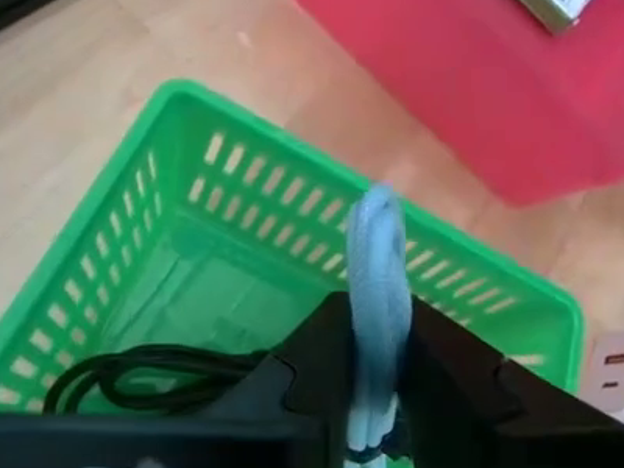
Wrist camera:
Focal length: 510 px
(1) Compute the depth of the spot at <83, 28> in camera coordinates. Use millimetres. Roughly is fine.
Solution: 195
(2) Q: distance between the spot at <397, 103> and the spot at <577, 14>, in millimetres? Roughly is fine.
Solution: 149
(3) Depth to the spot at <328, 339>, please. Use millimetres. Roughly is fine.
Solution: 80
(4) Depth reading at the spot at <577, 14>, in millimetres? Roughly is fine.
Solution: 302
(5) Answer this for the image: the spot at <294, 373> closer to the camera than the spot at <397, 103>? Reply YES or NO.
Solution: YES
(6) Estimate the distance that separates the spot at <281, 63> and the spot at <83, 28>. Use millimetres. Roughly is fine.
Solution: 82
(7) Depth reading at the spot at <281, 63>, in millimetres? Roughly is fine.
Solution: 228
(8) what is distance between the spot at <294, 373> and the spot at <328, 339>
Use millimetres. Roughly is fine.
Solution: 13
